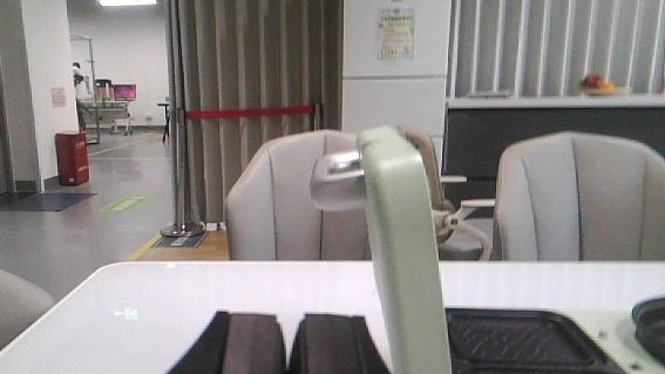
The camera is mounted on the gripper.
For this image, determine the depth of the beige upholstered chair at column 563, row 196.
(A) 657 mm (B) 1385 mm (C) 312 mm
B

